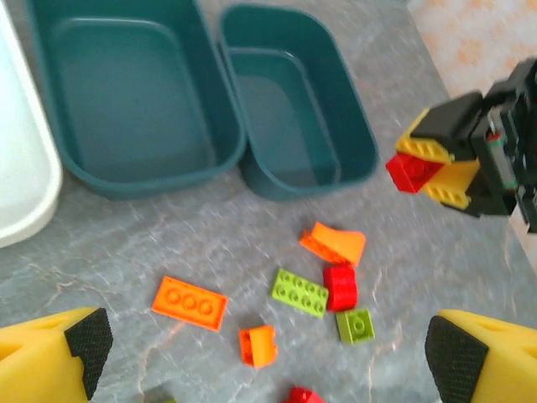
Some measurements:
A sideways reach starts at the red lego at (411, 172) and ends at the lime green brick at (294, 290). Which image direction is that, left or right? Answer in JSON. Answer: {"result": "left"}
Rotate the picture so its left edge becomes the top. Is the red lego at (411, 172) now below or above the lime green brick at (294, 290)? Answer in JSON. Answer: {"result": "below"}
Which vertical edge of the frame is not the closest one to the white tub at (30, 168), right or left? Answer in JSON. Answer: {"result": "right"}
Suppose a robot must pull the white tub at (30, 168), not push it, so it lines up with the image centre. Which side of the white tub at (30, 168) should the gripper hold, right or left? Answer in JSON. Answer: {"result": "right"}
